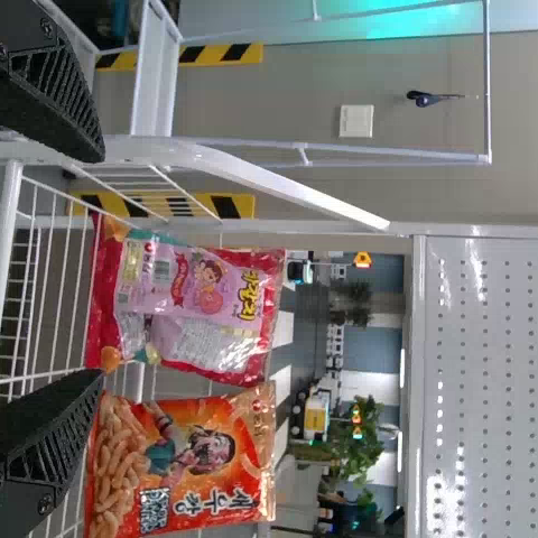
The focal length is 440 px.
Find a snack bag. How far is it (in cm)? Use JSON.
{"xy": [176, 464], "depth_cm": 48.1}
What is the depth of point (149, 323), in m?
0.486
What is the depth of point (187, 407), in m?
0.502
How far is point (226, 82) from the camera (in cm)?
173.2
